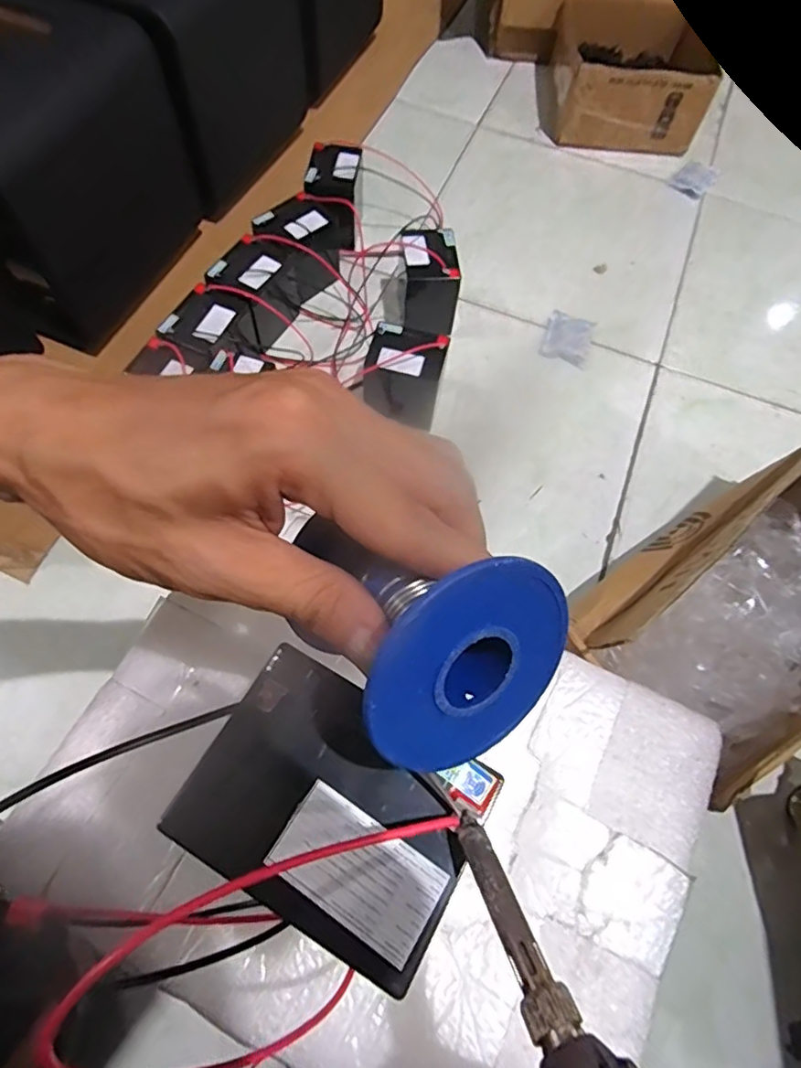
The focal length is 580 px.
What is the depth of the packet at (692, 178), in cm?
97.6
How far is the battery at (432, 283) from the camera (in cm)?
77.4
